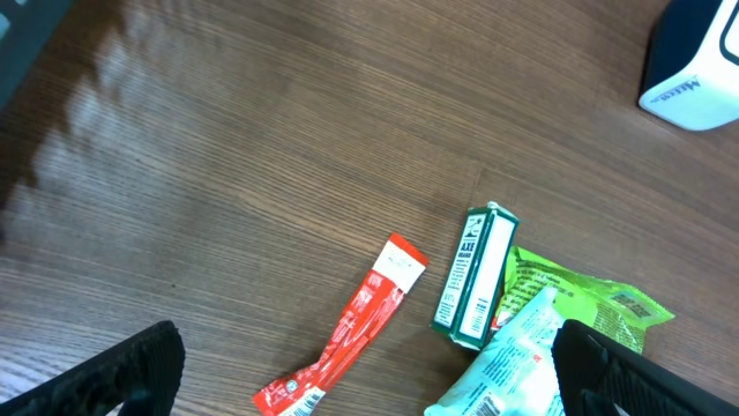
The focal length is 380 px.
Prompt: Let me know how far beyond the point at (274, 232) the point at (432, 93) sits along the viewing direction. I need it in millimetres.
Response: 44 mm.

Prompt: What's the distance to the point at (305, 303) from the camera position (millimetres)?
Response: 255 mm.

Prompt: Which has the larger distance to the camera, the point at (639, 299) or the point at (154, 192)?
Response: The point at (639, 299).

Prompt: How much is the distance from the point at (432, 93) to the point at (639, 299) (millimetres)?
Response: 225 mm.

